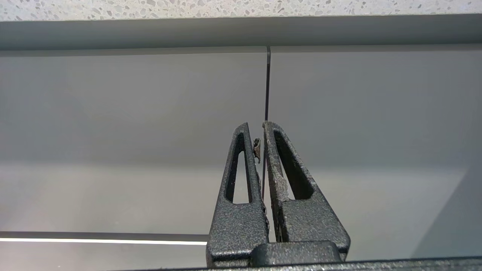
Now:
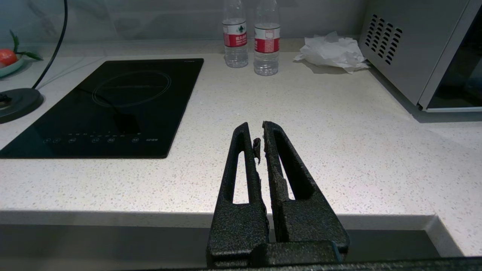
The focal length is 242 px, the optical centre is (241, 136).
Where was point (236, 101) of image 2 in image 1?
out of view
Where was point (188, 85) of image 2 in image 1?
out of view
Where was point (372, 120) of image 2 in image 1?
out of view
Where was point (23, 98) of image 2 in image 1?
out of view
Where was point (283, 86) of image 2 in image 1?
out of view
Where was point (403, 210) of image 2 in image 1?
out of view
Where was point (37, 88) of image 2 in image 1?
out of view
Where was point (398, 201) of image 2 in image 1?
out of view
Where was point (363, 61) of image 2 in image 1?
out of view
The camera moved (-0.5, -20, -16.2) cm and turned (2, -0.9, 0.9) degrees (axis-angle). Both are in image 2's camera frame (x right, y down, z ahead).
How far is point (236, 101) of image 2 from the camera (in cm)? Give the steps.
Match in image 1: out of view, so can't triangulate
Estimated depth ≈ 51.8 cm
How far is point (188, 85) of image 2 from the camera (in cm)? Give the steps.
Match in image 1: out of view, so can't triangulate
Estimated depth ≈ 57.6 cm
